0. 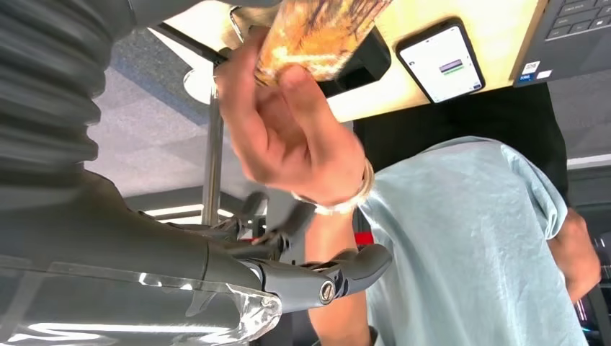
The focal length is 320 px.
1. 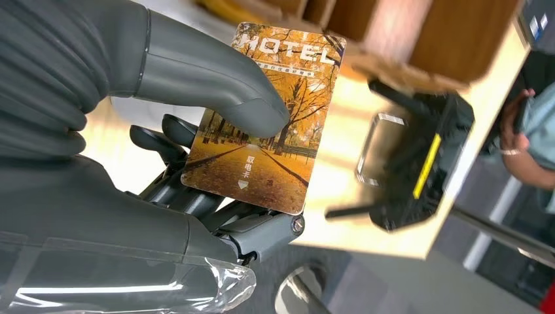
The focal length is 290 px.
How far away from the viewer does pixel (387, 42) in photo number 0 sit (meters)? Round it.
around 0.44 m
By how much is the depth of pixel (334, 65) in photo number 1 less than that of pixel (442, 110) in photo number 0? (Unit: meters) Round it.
0.48 m
